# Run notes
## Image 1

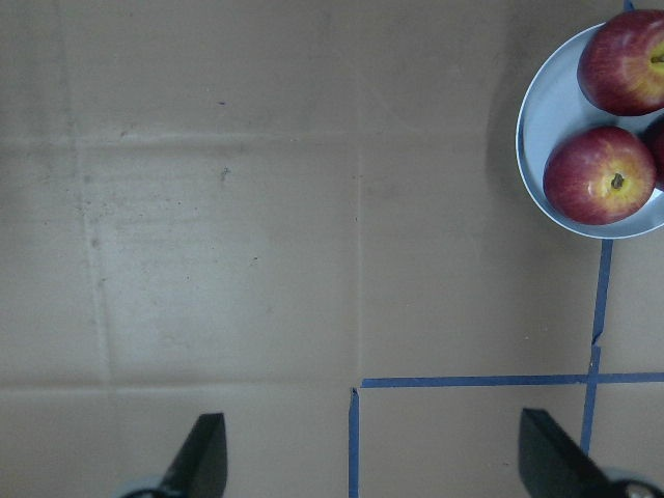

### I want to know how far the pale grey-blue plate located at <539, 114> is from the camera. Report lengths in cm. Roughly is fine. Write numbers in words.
Forty-two centimetres

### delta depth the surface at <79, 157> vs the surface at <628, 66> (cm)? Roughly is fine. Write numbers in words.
Eight centimetres

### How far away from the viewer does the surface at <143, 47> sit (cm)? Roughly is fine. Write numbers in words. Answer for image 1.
Forty-one centimetres

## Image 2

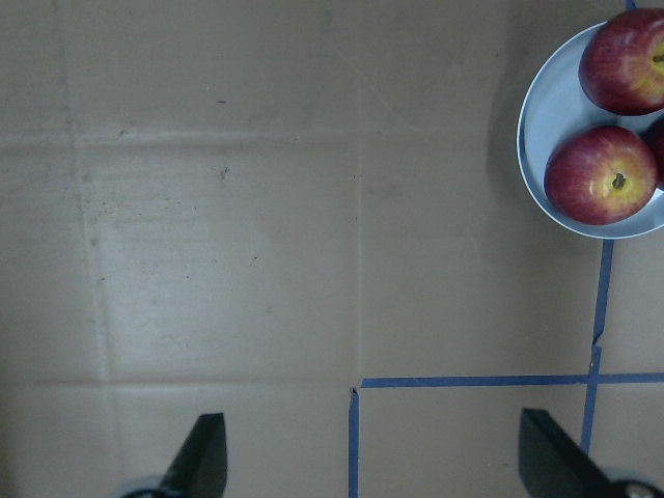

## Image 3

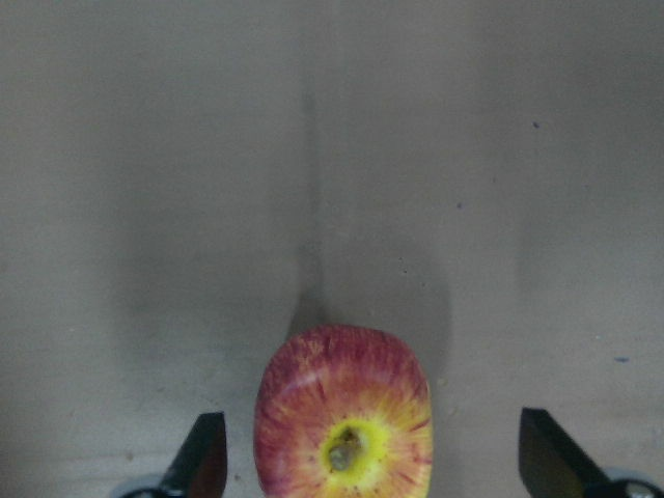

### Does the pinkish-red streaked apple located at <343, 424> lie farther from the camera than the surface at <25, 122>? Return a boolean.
False

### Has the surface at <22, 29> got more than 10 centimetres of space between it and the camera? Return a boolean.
True

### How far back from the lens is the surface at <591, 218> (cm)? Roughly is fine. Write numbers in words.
Twenty centimetres

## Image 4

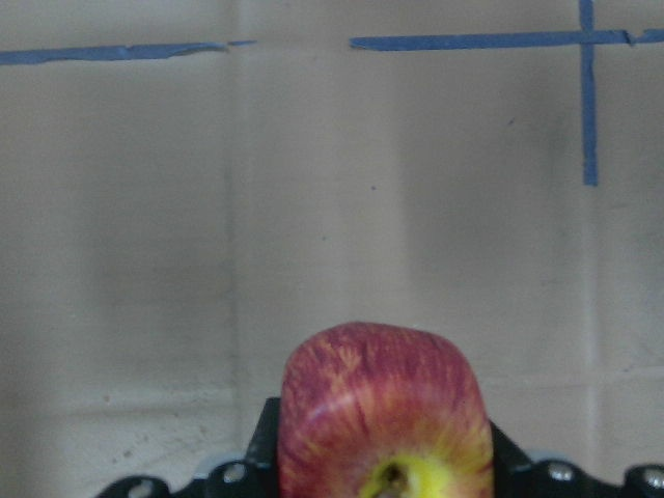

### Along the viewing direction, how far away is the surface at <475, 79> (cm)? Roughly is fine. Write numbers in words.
Thirty-five centimetres

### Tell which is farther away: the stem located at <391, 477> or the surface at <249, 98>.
The surface at <249, 98>

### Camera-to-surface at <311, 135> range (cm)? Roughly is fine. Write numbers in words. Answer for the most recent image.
Thirty-four centimetres

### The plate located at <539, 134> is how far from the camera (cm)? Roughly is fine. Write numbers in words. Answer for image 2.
Forty-two centimetres

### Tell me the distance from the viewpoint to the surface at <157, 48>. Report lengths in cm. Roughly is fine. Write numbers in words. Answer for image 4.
Thirty-three centimetres

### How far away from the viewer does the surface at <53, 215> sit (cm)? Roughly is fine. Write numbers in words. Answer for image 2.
Forty-three centimetres

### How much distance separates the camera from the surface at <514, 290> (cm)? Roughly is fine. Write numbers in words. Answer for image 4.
Thirty-five centimetres

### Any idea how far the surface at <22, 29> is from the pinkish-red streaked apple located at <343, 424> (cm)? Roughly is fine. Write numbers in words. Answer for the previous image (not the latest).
Nineteen centimetres

